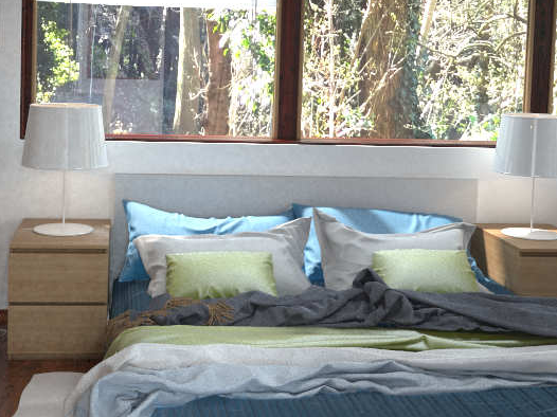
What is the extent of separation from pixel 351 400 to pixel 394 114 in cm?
226

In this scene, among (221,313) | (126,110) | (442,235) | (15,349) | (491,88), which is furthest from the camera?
(491,88)

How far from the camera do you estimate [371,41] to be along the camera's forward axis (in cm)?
484

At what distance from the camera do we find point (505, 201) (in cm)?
497

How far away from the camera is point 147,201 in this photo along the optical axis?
4618 millimetres

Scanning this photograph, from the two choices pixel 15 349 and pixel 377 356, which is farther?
pixel 15 349

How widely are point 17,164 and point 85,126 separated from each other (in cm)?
62

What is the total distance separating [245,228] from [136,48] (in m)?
1.09

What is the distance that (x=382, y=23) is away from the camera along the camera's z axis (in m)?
4.83

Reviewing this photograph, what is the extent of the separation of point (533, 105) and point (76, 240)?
8.36 ft

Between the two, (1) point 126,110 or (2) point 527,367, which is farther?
(1) point 126,110

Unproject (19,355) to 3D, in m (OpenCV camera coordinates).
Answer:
(-1.13, 0.64, 4.07)

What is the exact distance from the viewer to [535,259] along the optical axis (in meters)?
4.36

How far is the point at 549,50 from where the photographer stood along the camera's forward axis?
5000mm

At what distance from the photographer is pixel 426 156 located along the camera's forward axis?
15.9 feet

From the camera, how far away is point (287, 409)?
2897 millimetres

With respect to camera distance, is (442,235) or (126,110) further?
(126,110)

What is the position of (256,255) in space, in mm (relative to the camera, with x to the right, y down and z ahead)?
(-97, 201, 4068)

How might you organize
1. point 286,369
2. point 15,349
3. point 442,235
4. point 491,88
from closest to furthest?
point 286,369, point 15,349, point 442,235, point 491,88

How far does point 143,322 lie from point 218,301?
1.07 ft

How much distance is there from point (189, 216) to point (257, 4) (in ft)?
3.73

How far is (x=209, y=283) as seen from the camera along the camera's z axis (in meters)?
3.89

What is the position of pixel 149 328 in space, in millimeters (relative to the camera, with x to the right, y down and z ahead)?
(-464, 428, 3357)
